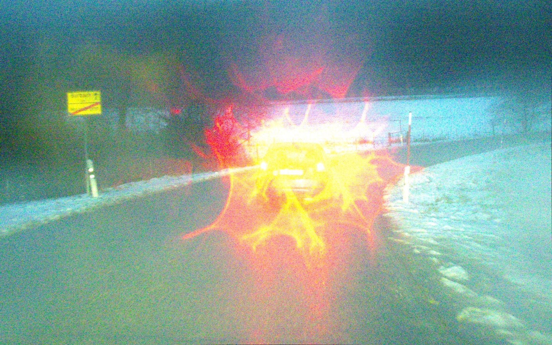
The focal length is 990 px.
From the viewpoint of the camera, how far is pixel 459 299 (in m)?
10.4

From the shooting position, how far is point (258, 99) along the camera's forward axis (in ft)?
165

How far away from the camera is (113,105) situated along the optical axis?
24780 mm

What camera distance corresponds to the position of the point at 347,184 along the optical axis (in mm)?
21626

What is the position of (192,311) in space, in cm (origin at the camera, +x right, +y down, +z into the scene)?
(-77, 133, 926)

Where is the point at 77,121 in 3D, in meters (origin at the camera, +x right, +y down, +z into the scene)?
(-4.96, -1.19, 24.78)

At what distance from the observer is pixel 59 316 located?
28.9 feet

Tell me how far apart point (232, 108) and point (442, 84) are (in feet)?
87.1

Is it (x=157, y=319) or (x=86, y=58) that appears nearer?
(x=157, y=319)

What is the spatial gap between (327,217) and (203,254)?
312 inches

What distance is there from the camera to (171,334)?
326 inches

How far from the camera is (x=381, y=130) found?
948 inches

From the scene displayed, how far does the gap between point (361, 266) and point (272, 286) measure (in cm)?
234

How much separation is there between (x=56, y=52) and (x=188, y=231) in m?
9.59

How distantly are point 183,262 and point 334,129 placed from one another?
9.25 metres

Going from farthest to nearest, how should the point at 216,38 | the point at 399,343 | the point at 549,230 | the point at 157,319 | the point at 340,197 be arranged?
the point at 216,38
the point at 340,197
the point at 549,230
the point at 157,319
the point at 399,343

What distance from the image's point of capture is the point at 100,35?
24.6 meters

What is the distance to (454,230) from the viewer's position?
58.1 ft

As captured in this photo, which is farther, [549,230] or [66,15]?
[66,15]

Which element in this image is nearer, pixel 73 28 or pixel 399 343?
pixel 399 343

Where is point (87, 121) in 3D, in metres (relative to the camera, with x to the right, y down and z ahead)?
(-4.69, -1.19, 24.79)

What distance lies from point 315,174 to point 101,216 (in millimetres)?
5897

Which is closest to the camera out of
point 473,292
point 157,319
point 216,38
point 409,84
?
point 157,319
